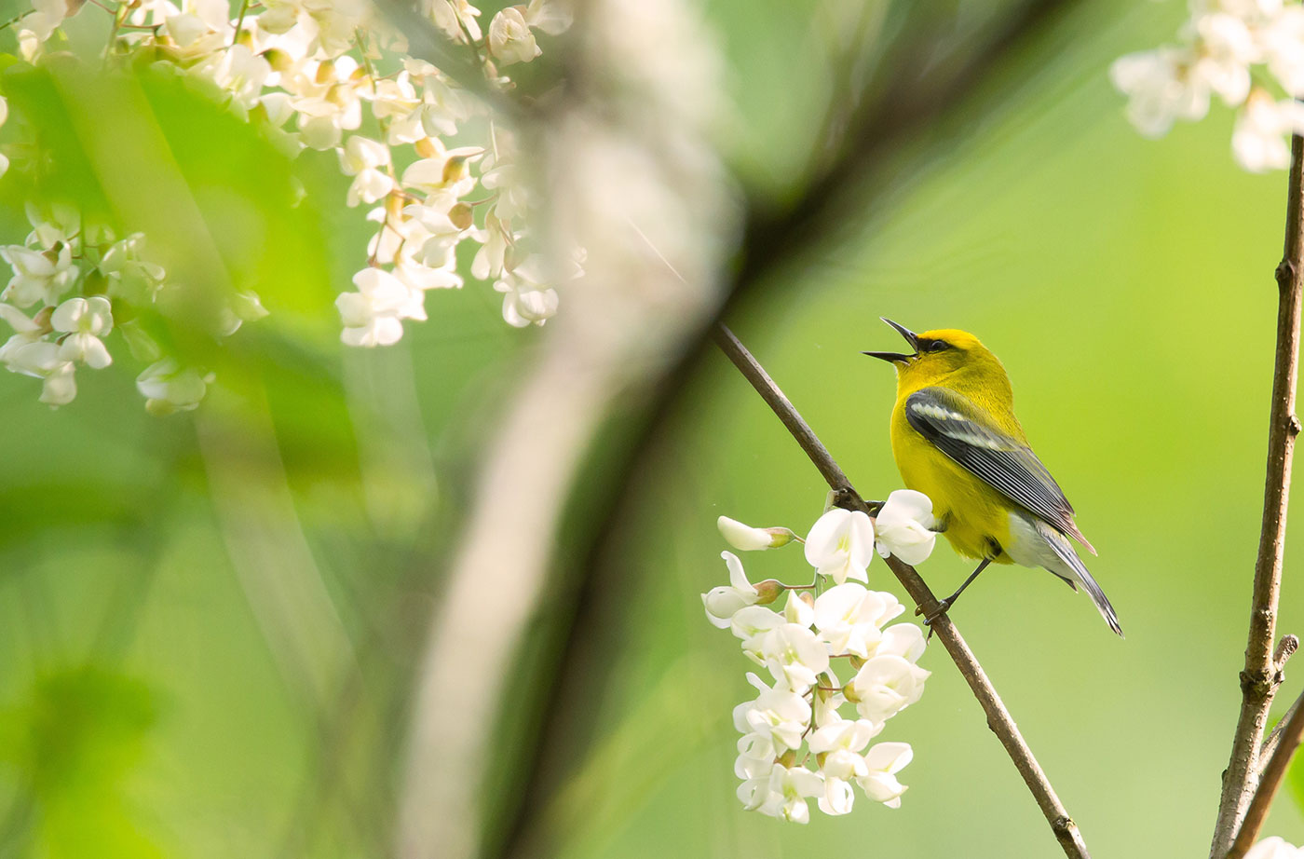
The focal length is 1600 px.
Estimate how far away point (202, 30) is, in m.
0.30
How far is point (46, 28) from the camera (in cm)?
27.9
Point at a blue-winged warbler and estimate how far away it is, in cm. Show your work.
Position in the image: (980, 463)
Opposite edges: (889, 320), (1120, 635)
Apparent size = √((1120 - 889)² + (635 - 320)²) = 391 px
Actual size ≈ 11.8 cm
Depth = focal length · actual size / apparent size = 1600 · 11.8 / 391 = 48.3 cm
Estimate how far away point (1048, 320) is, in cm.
67.5
